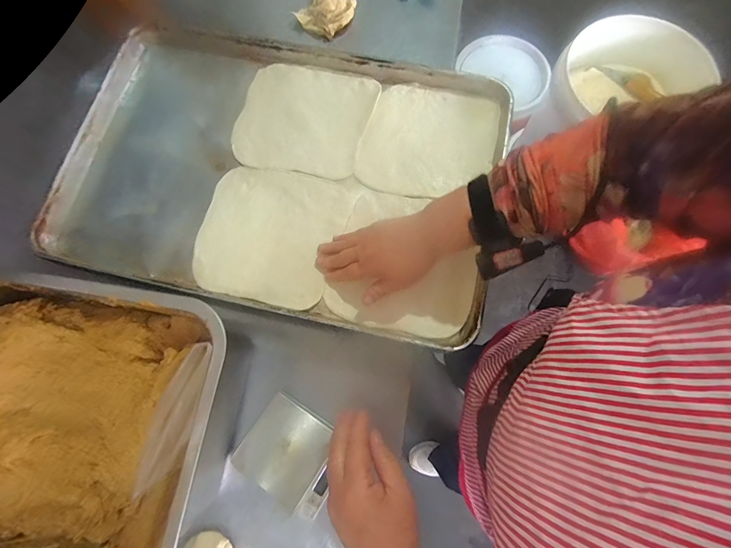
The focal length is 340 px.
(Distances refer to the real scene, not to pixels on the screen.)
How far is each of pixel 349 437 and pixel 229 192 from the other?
36.2cm

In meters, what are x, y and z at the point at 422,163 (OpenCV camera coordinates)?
(0.082, -0.159, 0.492)

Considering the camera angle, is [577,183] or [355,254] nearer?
[577,183]

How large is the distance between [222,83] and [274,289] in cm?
34.8

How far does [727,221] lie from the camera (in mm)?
210

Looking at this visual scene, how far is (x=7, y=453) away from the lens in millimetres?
342

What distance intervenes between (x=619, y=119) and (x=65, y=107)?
86.4 cm

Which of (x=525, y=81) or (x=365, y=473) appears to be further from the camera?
(x=525, y=81)

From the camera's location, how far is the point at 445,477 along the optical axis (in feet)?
3.436

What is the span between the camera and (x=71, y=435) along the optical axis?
0.366 metres

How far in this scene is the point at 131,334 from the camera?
38.8cm

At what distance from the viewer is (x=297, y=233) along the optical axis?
1.549 feet

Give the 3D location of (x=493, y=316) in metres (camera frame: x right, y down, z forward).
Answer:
(0.447, 0.150, 1.200)

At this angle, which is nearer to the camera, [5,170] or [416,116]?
[416,116]

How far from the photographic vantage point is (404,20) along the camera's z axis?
2.021 feet

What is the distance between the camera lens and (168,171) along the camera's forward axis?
49.6 cm

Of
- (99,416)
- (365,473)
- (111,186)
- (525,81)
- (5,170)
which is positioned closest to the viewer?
(365,473)

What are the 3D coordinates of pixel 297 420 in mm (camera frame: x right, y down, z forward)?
(-87, 186, 435)

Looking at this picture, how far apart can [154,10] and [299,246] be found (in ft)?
2.043

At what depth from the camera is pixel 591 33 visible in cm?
78.6

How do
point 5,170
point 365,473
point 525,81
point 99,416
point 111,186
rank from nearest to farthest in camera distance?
point 365,473
point 99,416
point 111,186
point 5,170
point 525,81

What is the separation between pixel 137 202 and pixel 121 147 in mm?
98

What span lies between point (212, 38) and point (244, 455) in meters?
0.615
